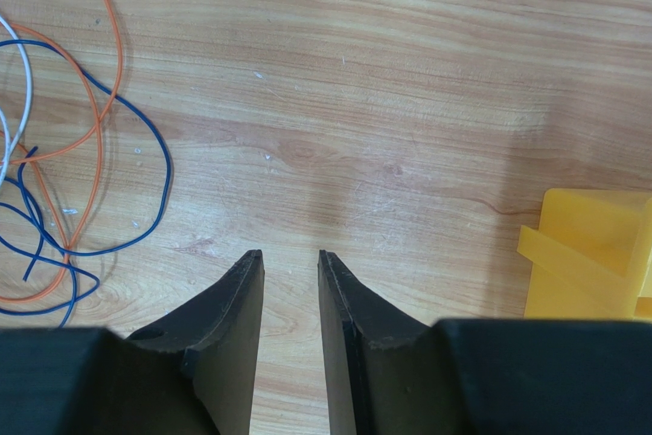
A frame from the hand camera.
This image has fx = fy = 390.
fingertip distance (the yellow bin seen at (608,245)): 118 millimeters
